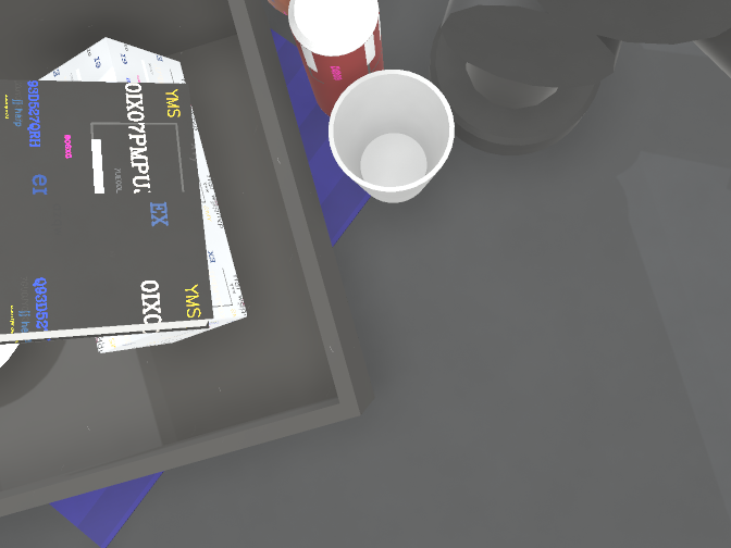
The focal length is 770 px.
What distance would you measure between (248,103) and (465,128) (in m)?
0.16

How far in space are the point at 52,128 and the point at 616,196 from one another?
38.4 centimetres

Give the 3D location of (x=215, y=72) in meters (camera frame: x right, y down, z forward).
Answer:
(-0.114, -0.153, 0.579)

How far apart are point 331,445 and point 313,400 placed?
3.4 centimetres

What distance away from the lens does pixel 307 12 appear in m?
0.44

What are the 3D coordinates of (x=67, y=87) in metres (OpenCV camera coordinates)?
(-0.184, -0.115, 0.469)

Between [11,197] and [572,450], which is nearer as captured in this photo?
[11,197]

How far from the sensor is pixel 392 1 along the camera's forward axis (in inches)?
22.95

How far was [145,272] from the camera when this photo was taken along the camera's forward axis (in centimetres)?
44.5

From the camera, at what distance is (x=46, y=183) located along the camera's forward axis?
0.45 metres

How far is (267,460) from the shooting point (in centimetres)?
55.1

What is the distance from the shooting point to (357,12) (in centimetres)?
44.1

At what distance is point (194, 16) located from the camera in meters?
0.54

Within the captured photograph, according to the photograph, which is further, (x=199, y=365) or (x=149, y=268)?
(x=199, y=365)

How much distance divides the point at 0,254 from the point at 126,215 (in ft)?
0.24

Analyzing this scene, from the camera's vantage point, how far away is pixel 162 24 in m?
0.54

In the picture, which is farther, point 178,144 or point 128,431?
point 128,431
